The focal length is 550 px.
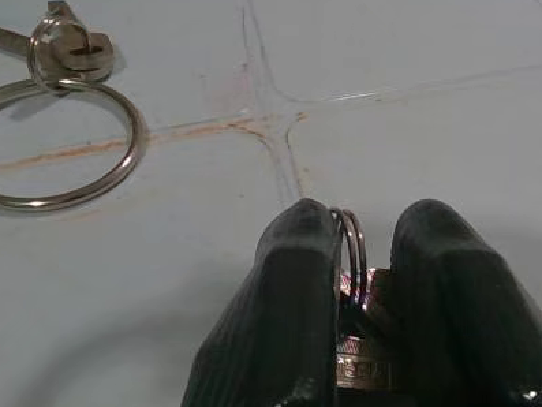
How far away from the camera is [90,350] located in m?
0.10

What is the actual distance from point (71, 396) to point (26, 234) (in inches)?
1.49

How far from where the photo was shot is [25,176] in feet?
0.42

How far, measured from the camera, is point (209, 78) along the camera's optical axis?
15.6 cm

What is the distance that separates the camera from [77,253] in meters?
0.12

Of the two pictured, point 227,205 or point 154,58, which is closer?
point 227,205

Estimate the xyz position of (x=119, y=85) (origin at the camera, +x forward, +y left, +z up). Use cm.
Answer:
(15.2, 4.0, 3.2)

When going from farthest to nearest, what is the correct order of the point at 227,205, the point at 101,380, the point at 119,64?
1. the point at 119,64
2. the point at 227,205
3. the point at 101,380

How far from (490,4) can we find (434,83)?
2.41 inches

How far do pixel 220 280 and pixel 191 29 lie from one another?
0.306ft

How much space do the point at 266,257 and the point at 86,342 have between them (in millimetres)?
38

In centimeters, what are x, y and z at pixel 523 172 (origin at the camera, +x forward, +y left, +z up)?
(13.6, -6.4, 0.8)

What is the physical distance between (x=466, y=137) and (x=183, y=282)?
8.3cm

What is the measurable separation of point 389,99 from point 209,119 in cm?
5.0

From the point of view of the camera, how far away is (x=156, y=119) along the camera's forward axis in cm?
14.3

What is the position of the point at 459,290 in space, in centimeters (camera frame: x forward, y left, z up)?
(6.8, -2.4, -1.1)

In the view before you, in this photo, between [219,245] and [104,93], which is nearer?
[219,245]

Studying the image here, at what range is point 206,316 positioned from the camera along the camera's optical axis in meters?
0.11

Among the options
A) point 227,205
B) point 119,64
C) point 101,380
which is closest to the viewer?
point 101,380

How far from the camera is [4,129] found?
139 millimetres

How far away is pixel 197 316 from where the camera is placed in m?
0.11

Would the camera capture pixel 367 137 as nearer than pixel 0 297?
No

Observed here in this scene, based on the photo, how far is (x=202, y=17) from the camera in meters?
0.18
